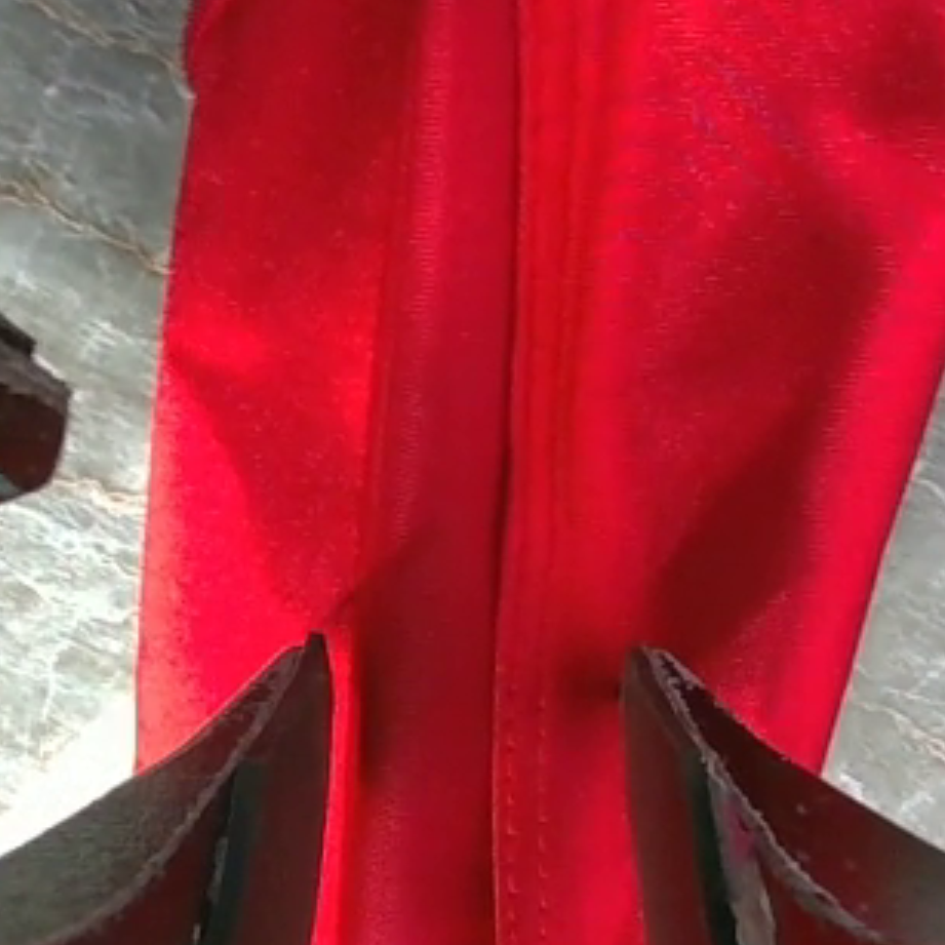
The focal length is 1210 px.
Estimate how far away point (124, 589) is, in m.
0.17
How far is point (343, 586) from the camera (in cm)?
15.4
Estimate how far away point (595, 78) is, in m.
0.13
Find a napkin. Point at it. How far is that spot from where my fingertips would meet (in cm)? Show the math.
Where the fingertips would meet: pixel (474, 676), depth ≈ 14.9 cm
Napkin: pixel (651, 229), depth ≈ 13.7 cm
Forward = object depth − fingertip depth = 13.7 − 14.9 = -1.2 cm
Right of the fingertips ≈ 2.0 cm
Down from the fingertips ≈ -5.2 cm
Distance = √(forward² + right² + down²) = √((-1.2)² + 2.0² + (-5.2)²) = 5.7 cm
